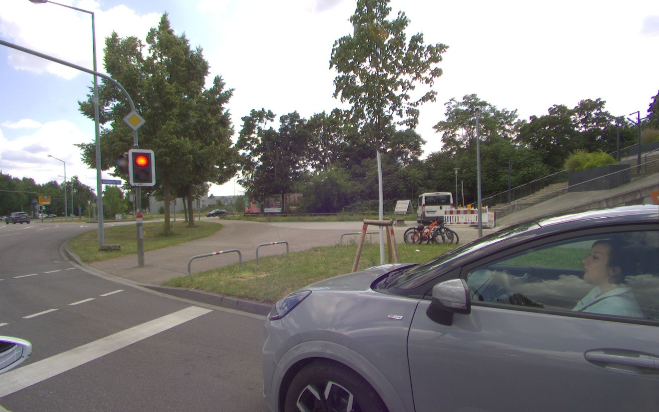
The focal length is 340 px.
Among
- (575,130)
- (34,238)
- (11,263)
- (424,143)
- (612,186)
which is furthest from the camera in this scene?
(424,143)

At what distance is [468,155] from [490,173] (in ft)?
38.8

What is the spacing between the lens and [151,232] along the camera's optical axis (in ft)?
73.9

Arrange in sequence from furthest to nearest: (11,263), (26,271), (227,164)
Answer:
(227,164) > (11,263) > (26,271)

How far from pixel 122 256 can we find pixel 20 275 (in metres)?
3.23

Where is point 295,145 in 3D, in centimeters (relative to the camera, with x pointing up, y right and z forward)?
(996, -530, 5208)

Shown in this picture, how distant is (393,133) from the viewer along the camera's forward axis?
19.5ft

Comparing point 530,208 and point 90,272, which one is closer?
point 90,272

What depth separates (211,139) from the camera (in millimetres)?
19267

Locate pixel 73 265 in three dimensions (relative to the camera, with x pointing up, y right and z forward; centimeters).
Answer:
(-152, -759, 997)

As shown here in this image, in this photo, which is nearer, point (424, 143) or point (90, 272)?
point (90, 272)

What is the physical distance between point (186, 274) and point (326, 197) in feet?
122

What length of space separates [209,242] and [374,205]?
30.3 meters

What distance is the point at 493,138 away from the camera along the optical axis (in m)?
43.6

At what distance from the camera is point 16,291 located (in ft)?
21.7

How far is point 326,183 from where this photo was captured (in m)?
44.1

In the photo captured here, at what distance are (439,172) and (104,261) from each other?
1609 inches

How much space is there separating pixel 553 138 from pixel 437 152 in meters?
14.2

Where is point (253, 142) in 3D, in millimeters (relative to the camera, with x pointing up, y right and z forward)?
(10654, -12259, 53913)

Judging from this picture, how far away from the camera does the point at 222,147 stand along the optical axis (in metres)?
18.2

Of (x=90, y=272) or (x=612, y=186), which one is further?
(x=612, y=186)

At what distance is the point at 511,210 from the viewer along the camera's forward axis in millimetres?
21720

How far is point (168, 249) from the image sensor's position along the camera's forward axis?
13.2m
